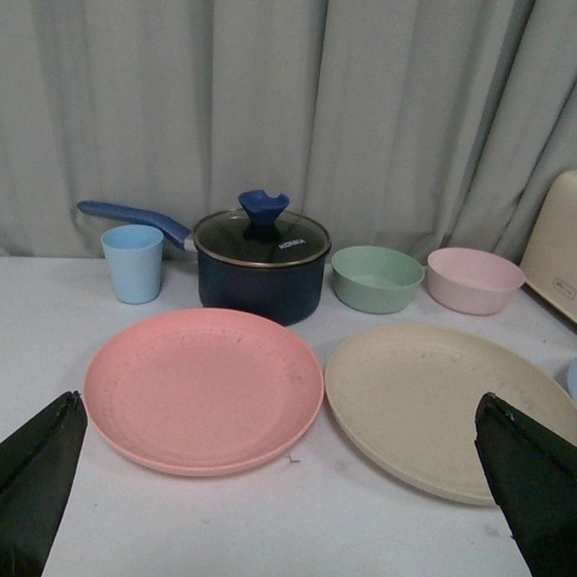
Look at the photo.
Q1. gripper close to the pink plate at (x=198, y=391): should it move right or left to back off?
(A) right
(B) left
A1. (A)

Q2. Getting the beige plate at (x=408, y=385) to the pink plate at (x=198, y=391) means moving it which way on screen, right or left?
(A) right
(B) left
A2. (B)

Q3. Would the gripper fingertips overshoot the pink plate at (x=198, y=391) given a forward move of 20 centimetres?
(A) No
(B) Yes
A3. (A)

